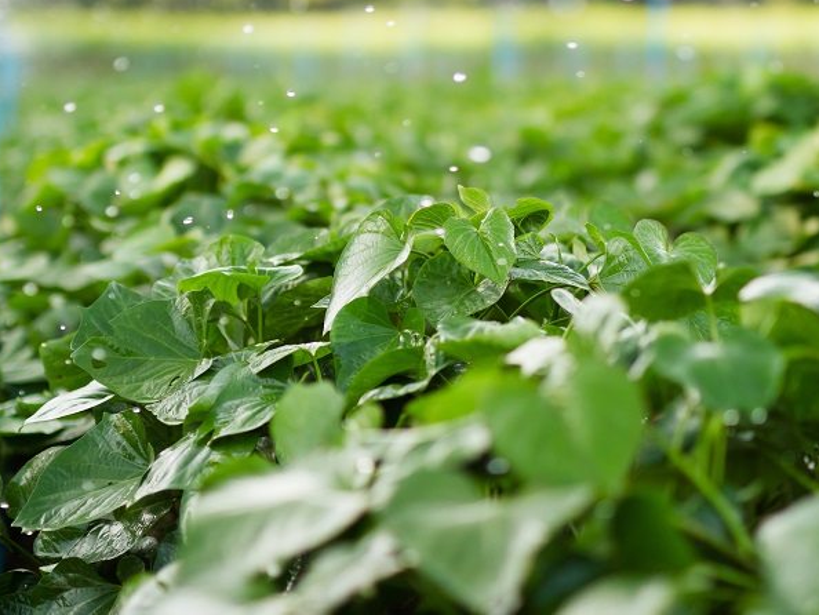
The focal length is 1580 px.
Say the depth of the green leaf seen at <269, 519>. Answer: About 755 millimetres from the camera.
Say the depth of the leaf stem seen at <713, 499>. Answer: About 787 millimetres from the camera.
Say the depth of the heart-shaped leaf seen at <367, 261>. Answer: About 1062 millimetres from the camera.
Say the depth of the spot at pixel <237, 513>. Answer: About 758 millimetres from the camera.
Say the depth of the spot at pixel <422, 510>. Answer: About 748 millimetres from the camera.
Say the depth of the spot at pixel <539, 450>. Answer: About 748 millimetres from the camera.
